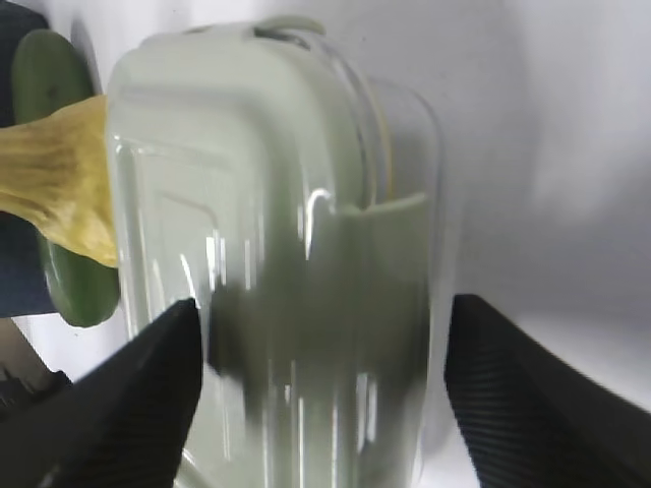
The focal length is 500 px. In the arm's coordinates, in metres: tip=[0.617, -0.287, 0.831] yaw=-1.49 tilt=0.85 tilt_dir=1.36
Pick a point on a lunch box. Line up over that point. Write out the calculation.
Lunch box: at (276, 263)
Going straight down, the gripper lands at: (323, 330)
Error right in the image: about 0.008 m, ignoring height (the point only appears left of the landing spot because of the viewpoint)
Error up in the image: about 0.022 m
Image right, in the arm's axes = (cos(yaw), sin(yaw)) = (cos(-1.49), sin(-1.49)) = (0.081, -0.997)
Image up, in the arm's axes = (-sin(yaw), cos(yaw)) = (0.997, 0.081)
Move = error right * image right + error up * image up = 0.008 * (0.081, -0.997) + 0.022 * (0.997, 0.081) = (0.023, -0.006) m
Target = tip + move = (0.617, -0.287) + (0.023, -0.006) = (0.640, -0.293) m
Distance to move = sqrt(0.023^2 + (-0.006)^2) = 0.024 m
Already lined up (within 0.02 m)? 0.024 >= 0.02, so no
